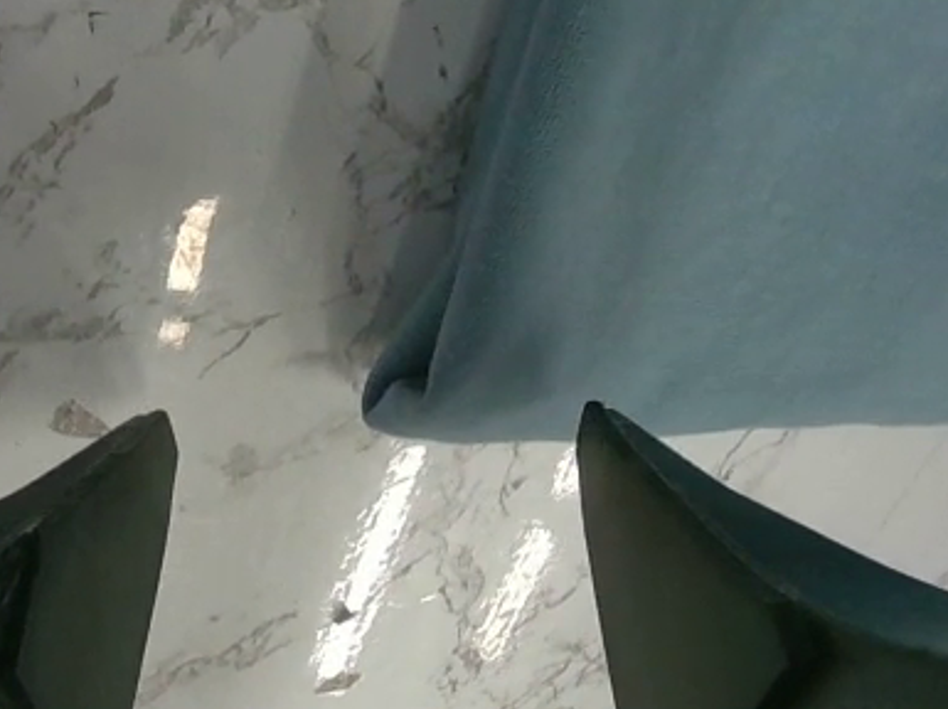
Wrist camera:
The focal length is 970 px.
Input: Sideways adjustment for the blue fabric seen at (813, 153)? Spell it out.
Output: right by eight centimetres
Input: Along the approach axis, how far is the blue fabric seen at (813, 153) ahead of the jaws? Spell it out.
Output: four centimetres
